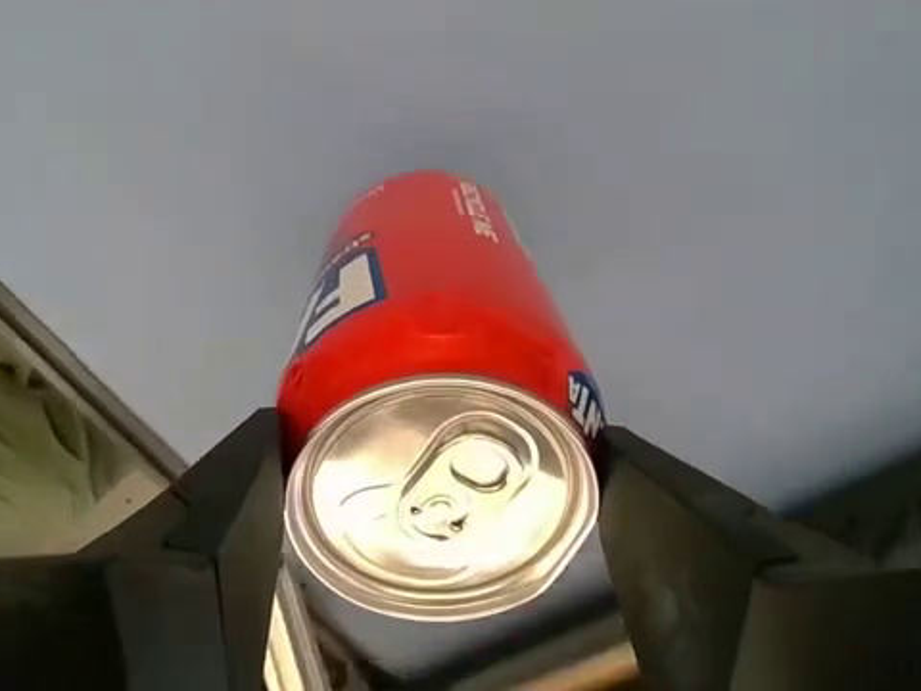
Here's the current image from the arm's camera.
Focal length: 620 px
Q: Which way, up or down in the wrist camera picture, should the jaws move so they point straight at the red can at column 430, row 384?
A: Up.
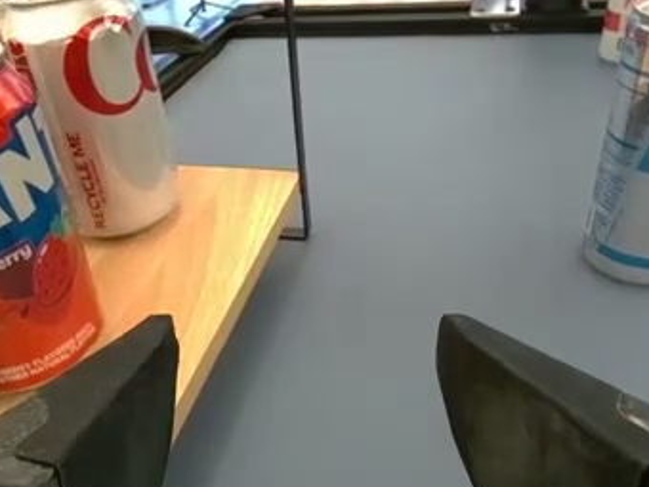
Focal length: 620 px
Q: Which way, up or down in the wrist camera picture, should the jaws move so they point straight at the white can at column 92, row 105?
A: Up.
